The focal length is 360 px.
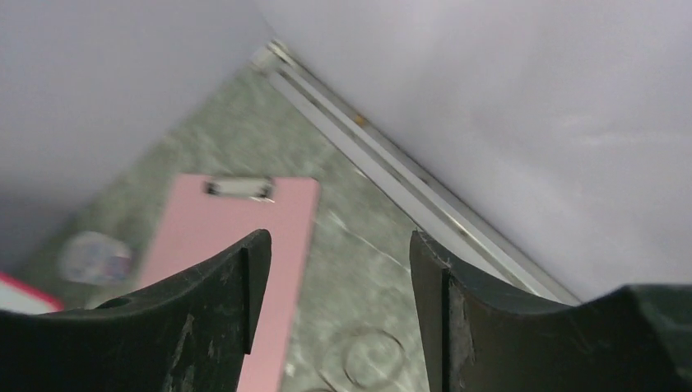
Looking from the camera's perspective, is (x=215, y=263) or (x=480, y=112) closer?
(x=215, y=263)

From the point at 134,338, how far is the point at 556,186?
0.780 feet

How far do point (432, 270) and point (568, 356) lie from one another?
5.9 cm

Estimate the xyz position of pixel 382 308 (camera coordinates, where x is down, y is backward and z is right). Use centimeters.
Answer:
(11.2, -35.4, 3.6)

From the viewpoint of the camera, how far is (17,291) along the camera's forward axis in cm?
39.5

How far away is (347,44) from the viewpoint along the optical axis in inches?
13.11

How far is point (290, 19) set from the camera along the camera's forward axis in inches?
16.52

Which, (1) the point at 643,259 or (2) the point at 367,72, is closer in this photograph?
(1) the point at 643,259

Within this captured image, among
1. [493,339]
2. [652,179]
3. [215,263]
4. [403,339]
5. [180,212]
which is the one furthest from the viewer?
[180,212]

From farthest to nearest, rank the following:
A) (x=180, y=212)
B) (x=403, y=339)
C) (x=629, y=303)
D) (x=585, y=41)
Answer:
(x=180, y=212) > (x=403, y=339) > (x=585, y=41) > (x=629, y=303)

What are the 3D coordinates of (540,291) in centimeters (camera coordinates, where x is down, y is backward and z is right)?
(8.8, -32.4, 17.9)

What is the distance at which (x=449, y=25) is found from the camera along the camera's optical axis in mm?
191

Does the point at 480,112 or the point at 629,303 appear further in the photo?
the point at 480,112

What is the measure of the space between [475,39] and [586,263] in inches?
7.66

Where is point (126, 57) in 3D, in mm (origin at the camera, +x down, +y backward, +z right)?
(-171, -441, -271)

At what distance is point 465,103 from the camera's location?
0.784 ft

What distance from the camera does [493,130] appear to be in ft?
0.771

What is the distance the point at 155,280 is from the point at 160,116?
0.767ft

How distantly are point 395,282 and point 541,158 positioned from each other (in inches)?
7.70

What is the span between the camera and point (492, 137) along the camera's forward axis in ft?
0.800

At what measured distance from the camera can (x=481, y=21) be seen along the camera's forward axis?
170 mm

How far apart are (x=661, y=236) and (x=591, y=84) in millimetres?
97

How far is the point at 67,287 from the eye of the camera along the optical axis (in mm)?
478
